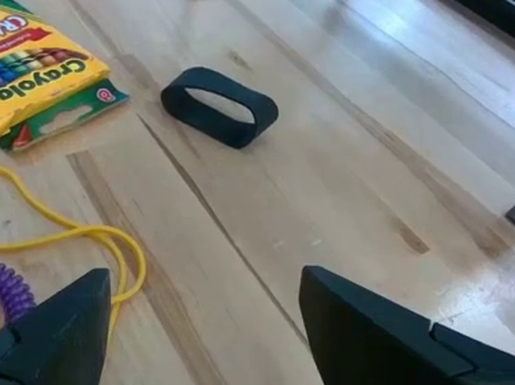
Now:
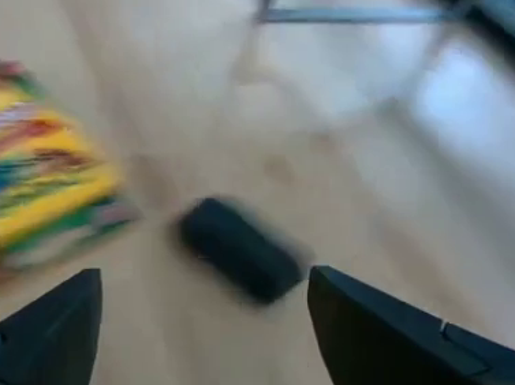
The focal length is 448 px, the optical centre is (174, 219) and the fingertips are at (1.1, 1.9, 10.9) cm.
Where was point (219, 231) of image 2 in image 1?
[202, 88]
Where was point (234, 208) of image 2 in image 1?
[214, 70]
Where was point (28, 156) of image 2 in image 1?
[23, 55]
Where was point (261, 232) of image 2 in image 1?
[240, 83]
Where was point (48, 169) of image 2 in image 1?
[43, 64]
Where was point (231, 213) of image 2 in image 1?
[213, 72]
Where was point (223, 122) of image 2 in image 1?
[183, 28]
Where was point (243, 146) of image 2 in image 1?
[205, 44]
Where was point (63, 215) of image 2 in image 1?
[64, 96]
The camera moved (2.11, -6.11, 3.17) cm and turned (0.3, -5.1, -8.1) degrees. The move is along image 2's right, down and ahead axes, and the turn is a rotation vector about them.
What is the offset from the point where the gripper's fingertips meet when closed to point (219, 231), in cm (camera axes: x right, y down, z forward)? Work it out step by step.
Match in image 1: (202, 88)
Lens distortion: small
Without the rotation = (202, 88) rotated by (-0.3, 5.1, 8.1) degrees = (260, 97)
Disparity in y = 97 - 231 = -134 px
Pixels from centre = 97 - 219 = -122 px
Depth = (focal length * move down - pixels from centre * move ahead) / disparity = (448 * (-6.11) - (-122) * 3.17) / (-134) = (-2737.28 - (-386.74)) / (-134) = -2350.54 / (-134) = 17.5 cm
Right of the camera = (x - centre x) * depth / focal length = (219 - 174) * 17.5 / 448 = 1.8 cm
Down from the camera = (y - centre y) * depth / focal length = (231 - 219) * 17.5 / 448 = 0.5 cm
Offset = (right, down, depth) - fingertips = (1.8, 0.5, 17.5) - (1.1, 1.9, 10.9) = (0.7, -1.4, 6.6) cm
Between the fingers? no
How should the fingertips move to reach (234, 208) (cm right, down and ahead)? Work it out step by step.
Match in image 1: (214, 70)
Lens distortion: small
Without the rotation = (214, 70) rotated by (-0.3, 5.1, 8.1) degrees = (275, 81)
Disparity in y = 81 - 208 = -127 px
Pixels from centre = 81 - 219 = -138 px
Depth = (focal length * move down - pixels from centre * move ahead) / disparity = (448 * (-6.11) - (-138) * 3.17) / (-127) = (-2737.28 - (-437.46)) / (-127) = -2299.82 / (-127) = 18.1 cm
Right of the camera = (x - centre x) * depth / focal length = (234 - 174) * 18.1 / 448 = 2.4 cm
Down from the camera = (y - centre y) * depth / focal length = (208 - 219) * 18.1 / 448 = -0.4 cm
Offset = (right, down, depth) - fingertips = (2.4, -0.4, 18.1) - (1.1, 1.9, 10.9) = (1.3, -2.3, 7.2) cm
Between the fingers? no
